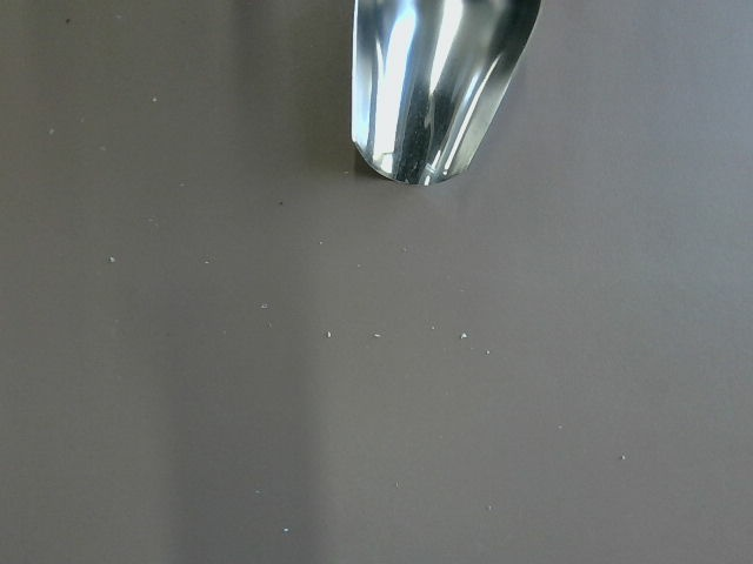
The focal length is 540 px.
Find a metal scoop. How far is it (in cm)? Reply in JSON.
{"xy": [435, 61], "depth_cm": 29.8}
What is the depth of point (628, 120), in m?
0.32
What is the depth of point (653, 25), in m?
0.32
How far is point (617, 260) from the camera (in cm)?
32.4
